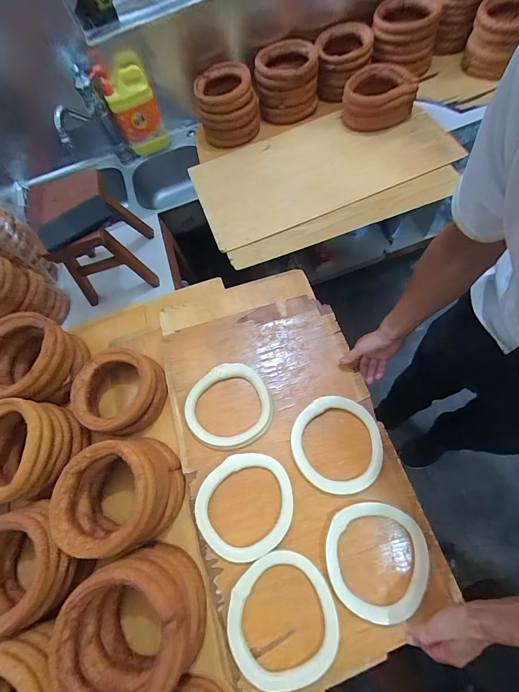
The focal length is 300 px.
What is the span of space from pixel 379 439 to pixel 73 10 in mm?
1438

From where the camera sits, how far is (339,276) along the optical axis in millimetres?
1580

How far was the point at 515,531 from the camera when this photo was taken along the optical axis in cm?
118.7

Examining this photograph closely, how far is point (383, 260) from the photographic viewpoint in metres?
1.568

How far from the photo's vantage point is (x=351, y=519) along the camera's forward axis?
23.69 inches

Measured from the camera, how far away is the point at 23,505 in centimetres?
64.8

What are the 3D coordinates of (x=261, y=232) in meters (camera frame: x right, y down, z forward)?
(0.005, -0.351, 0.920)

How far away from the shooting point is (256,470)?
651 millimetres

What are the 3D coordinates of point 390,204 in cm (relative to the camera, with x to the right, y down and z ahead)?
(39.4, -42.5, 89.7)

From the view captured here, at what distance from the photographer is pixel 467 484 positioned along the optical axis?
126.2 centimetres

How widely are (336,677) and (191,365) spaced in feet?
2.142

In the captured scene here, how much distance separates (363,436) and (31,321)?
0.830 metres

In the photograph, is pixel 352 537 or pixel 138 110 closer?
pixel 352 537

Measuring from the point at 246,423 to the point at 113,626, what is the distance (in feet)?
1.460

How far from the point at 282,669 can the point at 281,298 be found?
76.2 cm

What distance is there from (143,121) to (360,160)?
2.552 feet

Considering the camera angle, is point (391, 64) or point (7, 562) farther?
point (391, 64)

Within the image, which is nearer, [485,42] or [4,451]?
[4,451]

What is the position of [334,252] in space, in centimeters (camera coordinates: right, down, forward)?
(36.6, -45.8, 146.5)

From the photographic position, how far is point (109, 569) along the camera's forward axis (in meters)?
0.504

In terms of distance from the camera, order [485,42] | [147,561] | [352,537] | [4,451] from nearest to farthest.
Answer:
[147,561] < [352,537] < [4,451] < [485,42]

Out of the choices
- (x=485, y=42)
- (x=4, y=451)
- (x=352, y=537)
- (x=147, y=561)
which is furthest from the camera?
(x=485, y=42)

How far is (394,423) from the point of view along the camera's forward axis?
1.294 m
